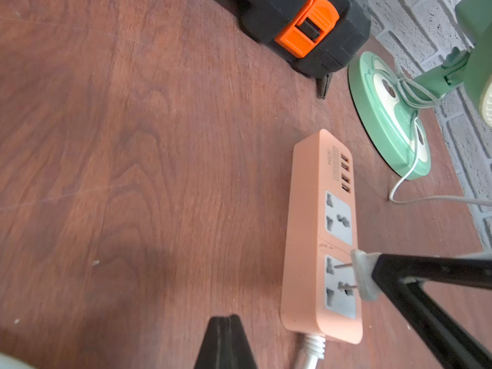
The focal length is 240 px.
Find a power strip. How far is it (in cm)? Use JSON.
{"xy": [319, 301], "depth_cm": 14.5}
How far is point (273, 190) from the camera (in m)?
0.193
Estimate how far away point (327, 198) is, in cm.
18.3
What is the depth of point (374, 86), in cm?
33.6
